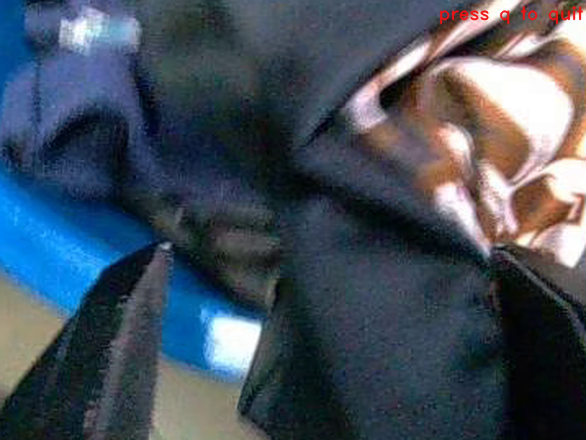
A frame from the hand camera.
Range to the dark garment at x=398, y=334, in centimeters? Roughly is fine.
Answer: 10 cm, roughly.
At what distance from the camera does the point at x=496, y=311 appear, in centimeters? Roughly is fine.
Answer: 10 cm from the camera.
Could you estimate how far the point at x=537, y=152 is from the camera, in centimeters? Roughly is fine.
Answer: 12 cm.
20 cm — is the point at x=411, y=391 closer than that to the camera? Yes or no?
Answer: yes
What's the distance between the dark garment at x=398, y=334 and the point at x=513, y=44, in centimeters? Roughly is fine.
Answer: 6 cm
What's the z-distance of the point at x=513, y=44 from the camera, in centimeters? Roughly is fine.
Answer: That's 12 cm.
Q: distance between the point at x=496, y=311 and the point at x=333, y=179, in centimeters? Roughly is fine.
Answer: I get 3 cm.
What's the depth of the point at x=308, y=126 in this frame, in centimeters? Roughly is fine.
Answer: I'd estimate 10 cm.
